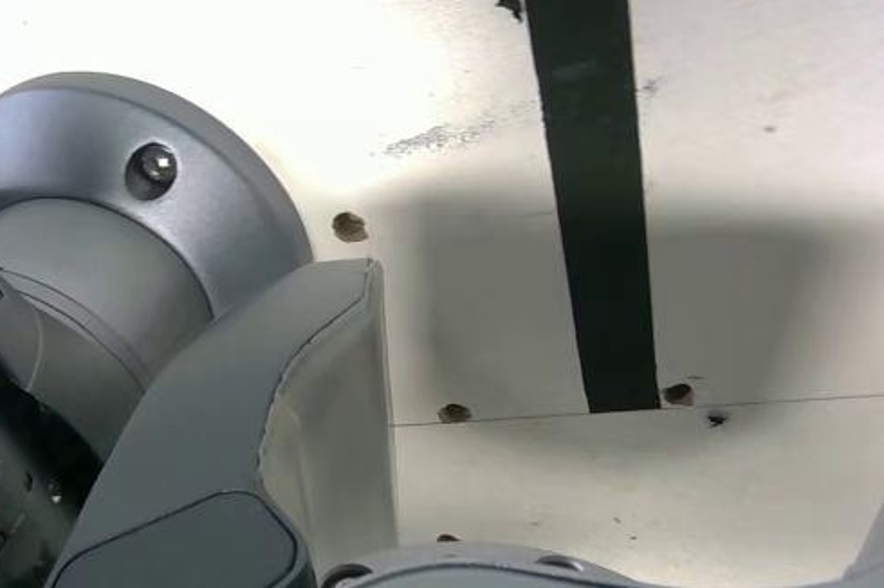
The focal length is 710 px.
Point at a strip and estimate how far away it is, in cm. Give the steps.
Pixel: (596, 166)
Endpoints: (549, 158), (638, 145)
Size in the image = sqrt((638 - 549)^2 + (158 - 145)^2) = 90 px
Actual size ≈ 2.0 cm
Distance from the camera = focal length * actual size / size in the image = 710 * 2.0 / 90 = 15.8 cm
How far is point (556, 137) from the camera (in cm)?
15.9
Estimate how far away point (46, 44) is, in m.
0.167
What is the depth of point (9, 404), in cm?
11.6
